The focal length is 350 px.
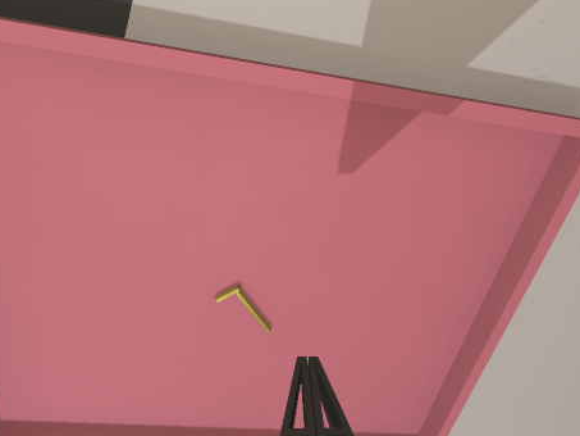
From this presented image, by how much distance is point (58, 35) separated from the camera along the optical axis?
0.391ft

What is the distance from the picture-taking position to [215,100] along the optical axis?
0.15 m

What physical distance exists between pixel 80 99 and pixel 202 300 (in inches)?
4.68

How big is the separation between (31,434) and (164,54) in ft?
0.83

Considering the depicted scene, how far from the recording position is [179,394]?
9.16 inches

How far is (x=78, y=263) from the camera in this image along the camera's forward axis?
0.18 meters

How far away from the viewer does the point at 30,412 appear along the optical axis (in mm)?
226

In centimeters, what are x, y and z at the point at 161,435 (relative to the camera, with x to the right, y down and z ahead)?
(-8.7, 14.5, 24.6)

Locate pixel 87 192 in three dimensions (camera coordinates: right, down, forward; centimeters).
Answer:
(-9.7, -1.2, 16.3)

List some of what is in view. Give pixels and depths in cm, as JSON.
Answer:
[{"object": "hex key", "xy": [246, 304], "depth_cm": 20.0}, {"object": "tray", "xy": [188, 204], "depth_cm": 17.2}]

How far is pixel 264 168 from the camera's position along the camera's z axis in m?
0.17

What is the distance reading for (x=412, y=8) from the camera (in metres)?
0.14

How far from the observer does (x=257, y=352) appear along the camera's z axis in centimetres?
22.3

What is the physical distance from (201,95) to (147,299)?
0.380 ft
